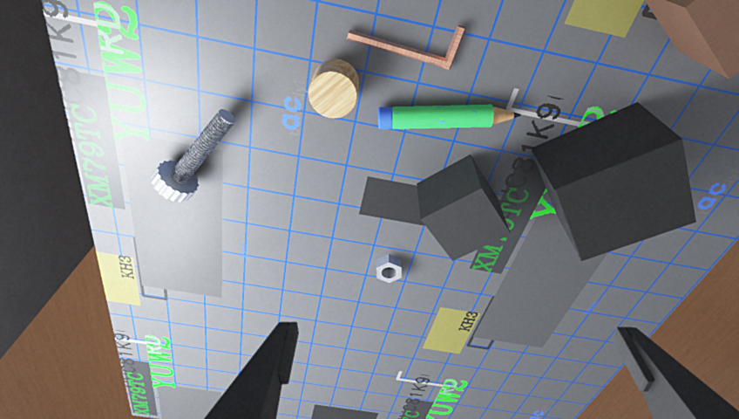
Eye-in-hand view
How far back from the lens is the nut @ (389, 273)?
47.3 centimetres

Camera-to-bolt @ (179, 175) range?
38.5 centimetres

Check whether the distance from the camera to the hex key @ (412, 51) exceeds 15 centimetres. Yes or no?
Yes

